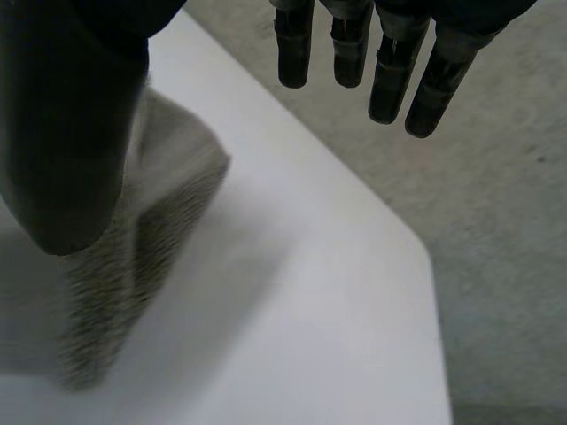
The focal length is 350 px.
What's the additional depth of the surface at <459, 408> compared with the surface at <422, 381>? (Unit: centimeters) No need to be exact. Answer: 41
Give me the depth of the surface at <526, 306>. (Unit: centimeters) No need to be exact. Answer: 59
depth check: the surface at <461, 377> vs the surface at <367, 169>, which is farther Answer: surface at <461, 377>
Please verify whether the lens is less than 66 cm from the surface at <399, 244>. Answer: Yes.
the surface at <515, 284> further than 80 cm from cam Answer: No.
